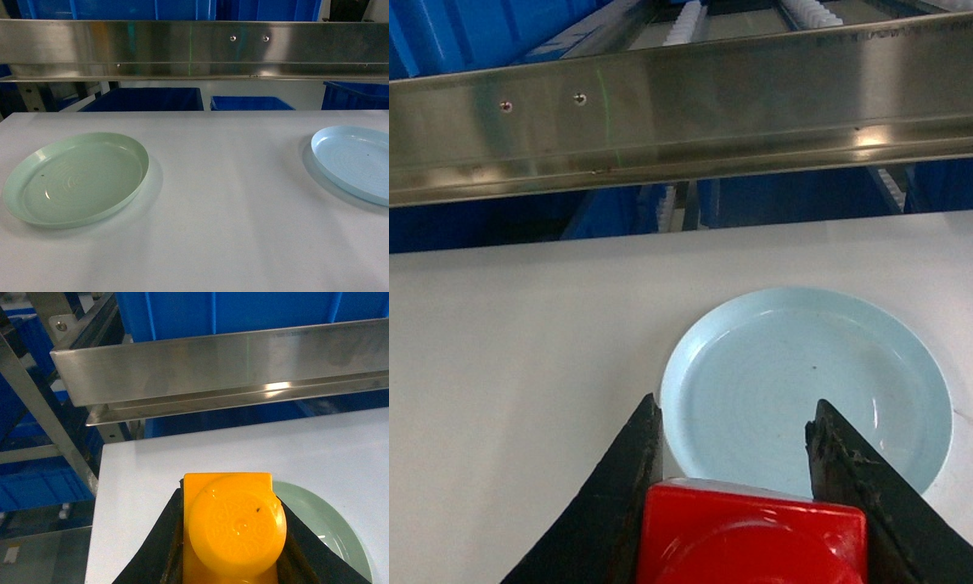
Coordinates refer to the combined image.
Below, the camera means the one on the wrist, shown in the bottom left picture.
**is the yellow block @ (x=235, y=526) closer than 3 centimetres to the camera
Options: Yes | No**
No

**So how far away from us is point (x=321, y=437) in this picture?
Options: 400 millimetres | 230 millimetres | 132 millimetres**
400 millimetres

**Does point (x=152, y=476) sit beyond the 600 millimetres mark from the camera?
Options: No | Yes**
No

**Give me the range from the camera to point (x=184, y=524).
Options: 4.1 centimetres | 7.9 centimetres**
7.9 centimetres

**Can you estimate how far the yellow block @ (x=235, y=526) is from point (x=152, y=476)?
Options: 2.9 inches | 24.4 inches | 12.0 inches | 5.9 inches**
12.0 inches

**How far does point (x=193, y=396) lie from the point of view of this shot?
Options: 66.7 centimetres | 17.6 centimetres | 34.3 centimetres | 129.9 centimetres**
34.3 centimetres

